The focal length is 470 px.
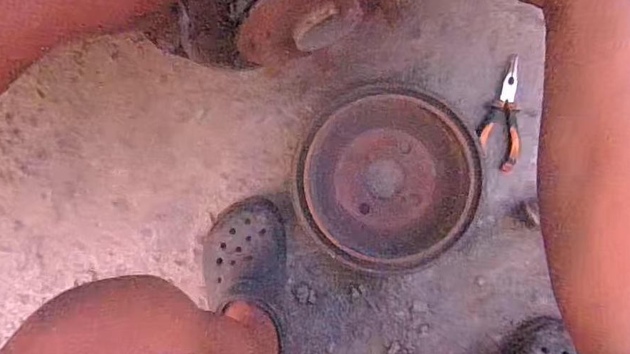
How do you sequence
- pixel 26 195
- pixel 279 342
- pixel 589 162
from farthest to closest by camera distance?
1. pixel 26 195
2. pixel 279 342
3. pixel 589 162

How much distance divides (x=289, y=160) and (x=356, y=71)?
0.514 ft

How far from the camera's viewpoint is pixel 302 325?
64.6 cm

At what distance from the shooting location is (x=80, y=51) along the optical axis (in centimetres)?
67.6

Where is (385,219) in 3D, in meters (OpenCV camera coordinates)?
(0.097, 0.059, 0.646)

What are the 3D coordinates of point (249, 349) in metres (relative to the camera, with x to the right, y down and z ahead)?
(-0.084, 0.219, 0.593)

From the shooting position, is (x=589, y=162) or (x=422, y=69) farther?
(x=422, y=69)

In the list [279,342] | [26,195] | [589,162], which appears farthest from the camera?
[26,195]

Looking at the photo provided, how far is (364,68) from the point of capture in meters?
0.657

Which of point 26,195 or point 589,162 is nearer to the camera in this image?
point 589,162

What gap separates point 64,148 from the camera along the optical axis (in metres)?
0.681

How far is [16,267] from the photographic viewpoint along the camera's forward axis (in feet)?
2.273

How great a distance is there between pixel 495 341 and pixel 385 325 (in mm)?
149

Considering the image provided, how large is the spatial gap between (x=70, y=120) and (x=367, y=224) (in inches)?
17.92

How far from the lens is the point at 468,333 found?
64.8cm

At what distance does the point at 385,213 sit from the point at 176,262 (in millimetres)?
304

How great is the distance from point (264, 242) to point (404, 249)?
0.192 m

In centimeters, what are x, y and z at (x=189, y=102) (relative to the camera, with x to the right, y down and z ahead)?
(-18.1, -10.7, 67.1)

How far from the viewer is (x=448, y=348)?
646 millimetres

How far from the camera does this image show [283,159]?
0.653m

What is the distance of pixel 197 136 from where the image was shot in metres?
0.668

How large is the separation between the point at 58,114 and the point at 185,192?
0.218 metres
